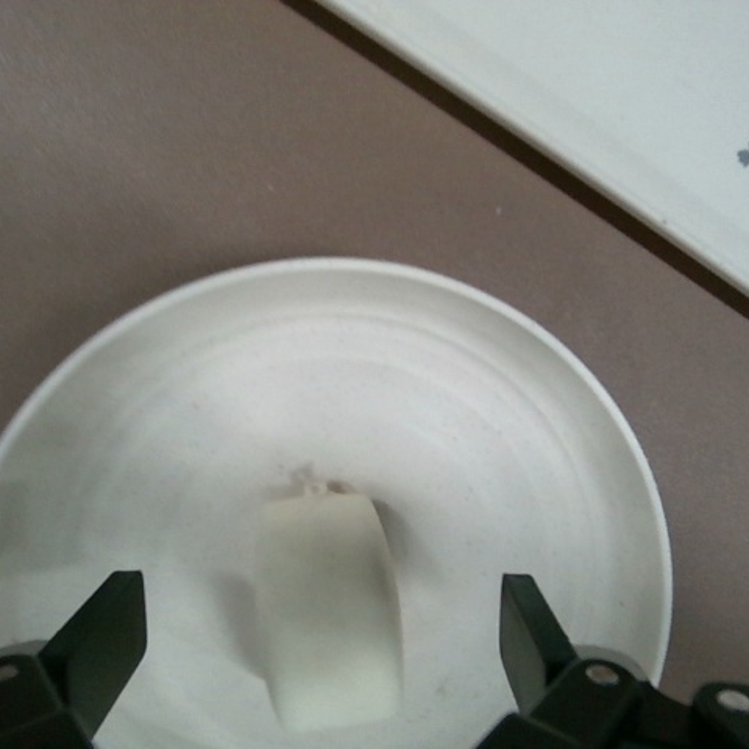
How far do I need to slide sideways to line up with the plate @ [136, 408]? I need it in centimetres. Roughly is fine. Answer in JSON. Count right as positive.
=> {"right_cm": -5}
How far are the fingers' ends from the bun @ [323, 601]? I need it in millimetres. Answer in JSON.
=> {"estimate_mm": 10}
